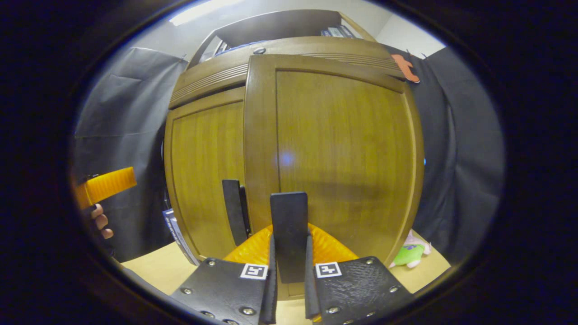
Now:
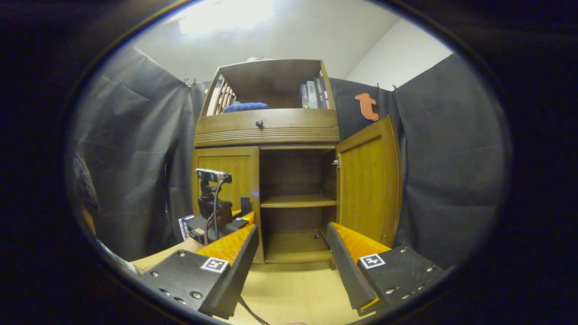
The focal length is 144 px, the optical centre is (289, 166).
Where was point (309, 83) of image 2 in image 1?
[331, 29]
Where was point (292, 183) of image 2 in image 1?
hidden
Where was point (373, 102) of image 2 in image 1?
[409, 64]
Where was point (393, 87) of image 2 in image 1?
[424, 56]
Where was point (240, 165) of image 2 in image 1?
[228, 119]
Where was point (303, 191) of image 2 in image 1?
hidden
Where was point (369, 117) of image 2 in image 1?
[410, 78]
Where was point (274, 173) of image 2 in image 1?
hidden
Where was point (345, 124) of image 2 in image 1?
hidden
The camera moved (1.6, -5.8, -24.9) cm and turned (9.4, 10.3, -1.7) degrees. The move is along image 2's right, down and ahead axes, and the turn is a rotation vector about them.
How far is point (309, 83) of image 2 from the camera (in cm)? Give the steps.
In image 1: (331, 29)
Lens distortion: too large to triangulate
Estimated depth ≈ 65.8 cm
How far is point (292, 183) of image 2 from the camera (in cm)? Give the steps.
In image 1: hidden, so can't triangulate
Estimated depth ≈ 81.9 cm
